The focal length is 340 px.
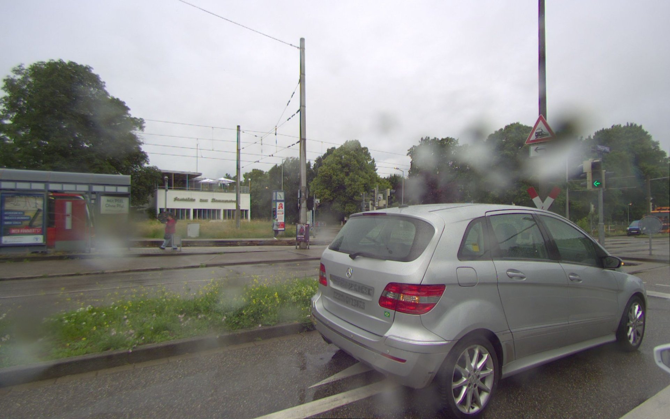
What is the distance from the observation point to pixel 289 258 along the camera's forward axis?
14074 millimetres

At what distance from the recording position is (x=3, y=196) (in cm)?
1210

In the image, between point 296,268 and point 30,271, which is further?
point 296,268

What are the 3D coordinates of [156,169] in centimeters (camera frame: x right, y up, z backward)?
(-2373, 535, -4498)

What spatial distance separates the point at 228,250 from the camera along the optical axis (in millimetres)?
15664

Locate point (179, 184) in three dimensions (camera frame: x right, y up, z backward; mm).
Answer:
(-24971, 4135, -54387)

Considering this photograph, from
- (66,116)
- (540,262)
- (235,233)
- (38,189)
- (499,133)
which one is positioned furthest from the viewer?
(66,116)

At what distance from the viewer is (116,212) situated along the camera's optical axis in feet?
46.5

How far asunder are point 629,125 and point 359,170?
60.5 meters

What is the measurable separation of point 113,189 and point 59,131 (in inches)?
1215

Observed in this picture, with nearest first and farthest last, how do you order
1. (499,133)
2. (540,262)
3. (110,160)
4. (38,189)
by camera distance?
(540,262) < (499,133) < (38,189) < (110,160)

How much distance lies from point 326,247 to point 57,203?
14.4m

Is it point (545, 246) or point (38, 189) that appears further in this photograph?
point (38, 189)

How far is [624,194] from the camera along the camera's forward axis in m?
72.0

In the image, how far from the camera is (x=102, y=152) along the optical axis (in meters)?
40.1

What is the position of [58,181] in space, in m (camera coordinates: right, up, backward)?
(-10.48, 1.09, -12.89)

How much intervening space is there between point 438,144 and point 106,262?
247 ft

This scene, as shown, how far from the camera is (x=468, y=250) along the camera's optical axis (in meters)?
2.70

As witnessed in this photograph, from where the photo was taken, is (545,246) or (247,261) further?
(247,261)

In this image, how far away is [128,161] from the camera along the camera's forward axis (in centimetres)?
4116

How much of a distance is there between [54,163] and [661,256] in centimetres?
4746

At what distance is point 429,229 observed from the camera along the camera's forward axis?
103 inches

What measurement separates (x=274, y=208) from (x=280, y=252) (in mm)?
13963
